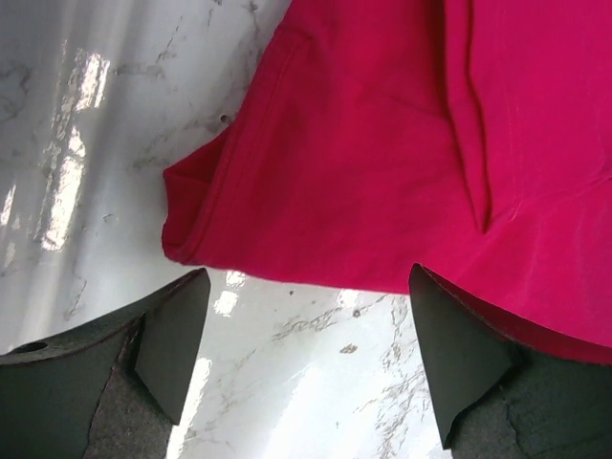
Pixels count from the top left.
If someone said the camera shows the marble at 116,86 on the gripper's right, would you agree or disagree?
disagree
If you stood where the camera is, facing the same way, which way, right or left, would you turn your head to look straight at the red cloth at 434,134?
right
